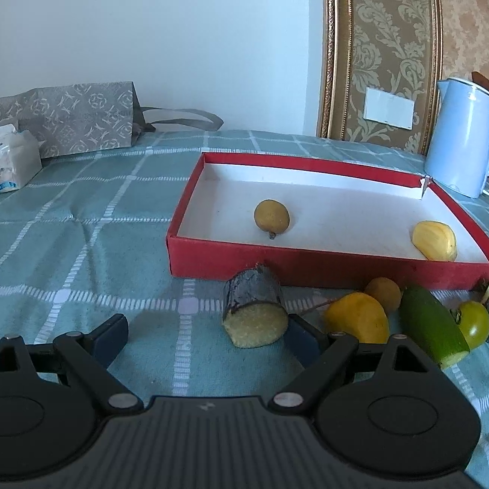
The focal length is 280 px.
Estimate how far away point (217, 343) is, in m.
0.16
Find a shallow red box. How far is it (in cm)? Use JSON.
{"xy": [322, 266], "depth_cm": 17.2}
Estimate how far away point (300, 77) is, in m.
0.63
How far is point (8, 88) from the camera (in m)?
0.60
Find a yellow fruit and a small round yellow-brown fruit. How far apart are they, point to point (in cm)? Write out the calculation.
Yellow fruit: at (357, 321), depth ≈ 13.3 cm
Small round yellow-brown fruit: at (272, 217), depth ≈ 22.3 cm
Offset across the image ≈ 7.1 cm
Depth offset = 22.3 - 13.3 = 9.0 cm
Total distance = sqrt(offset across the image^2 + depth offset^2) = sqrt(7.1^2 + 9.0^2) = 11.5 cm
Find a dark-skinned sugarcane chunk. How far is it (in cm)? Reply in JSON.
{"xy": [254, 307], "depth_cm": 13.6}
